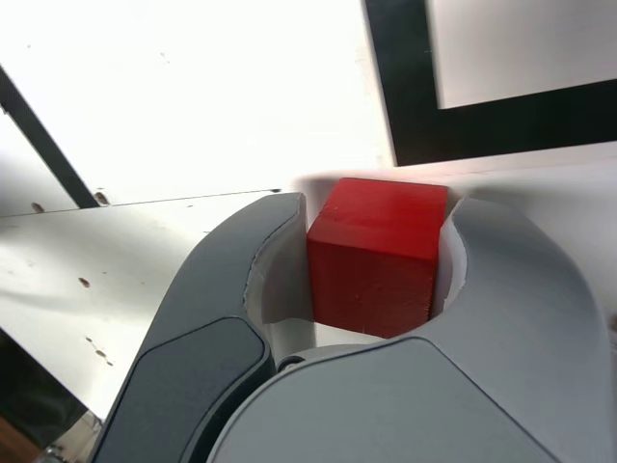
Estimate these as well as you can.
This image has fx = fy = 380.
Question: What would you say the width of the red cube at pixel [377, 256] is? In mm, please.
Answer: About 39 millimeters

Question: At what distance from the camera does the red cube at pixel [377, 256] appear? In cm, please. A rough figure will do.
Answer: About 11 centimeters

